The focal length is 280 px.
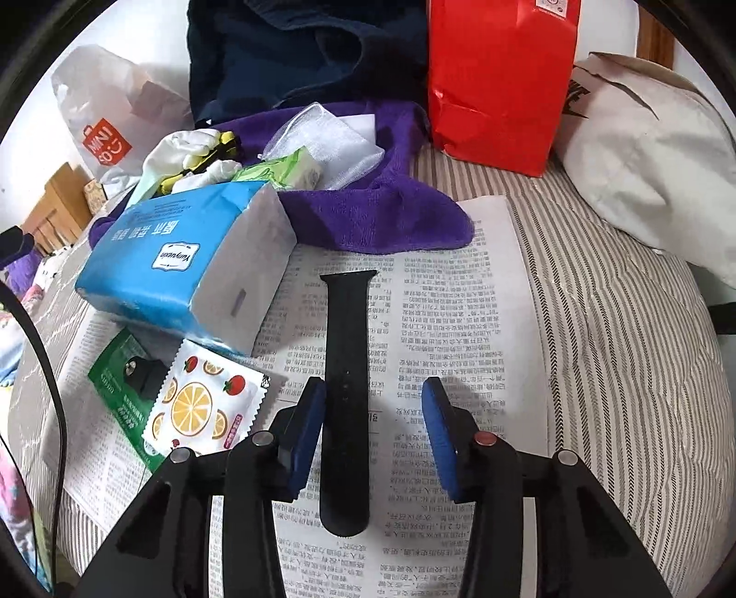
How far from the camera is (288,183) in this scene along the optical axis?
0.175 metres

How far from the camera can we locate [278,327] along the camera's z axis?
0.150m

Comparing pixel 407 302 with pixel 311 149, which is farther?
pixel 311 149

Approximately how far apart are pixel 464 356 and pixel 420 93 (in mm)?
312

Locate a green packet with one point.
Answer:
(115, 382)

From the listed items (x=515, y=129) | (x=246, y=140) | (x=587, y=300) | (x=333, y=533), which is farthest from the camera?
(x=246, y=140)

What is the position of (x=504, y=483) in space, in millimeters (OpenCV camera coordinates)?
(35, 46, 60)

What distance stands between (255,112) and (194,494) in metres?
0.410

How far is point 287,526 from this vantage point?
9.1cm

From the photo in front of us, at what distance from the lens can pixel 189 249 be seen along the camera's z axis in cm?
10.6

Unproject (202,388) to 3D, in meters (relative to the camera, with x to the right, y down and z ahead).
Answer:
(-0.089, 0.039, 0.123)

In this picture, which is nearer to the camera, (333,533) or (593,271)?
(333,533)

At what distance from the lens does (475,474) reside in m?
0.068

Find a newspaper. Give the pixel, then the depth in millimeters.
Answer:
[483,322], 139 millimeters

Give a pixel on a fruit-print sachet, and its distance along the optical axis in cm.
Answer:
(198, 405), 11.8 cm

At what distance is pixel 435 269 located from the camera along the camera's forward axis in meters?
0.162

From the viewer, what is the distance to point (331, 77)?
270 millimetres

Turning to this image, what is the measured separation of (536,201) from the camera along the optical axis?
19.9 centimetres

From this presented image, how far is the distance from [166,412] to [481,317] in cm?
17.7

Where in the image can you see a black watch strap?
[345, 368]

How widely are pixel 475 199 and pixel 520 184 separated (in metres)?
0.070
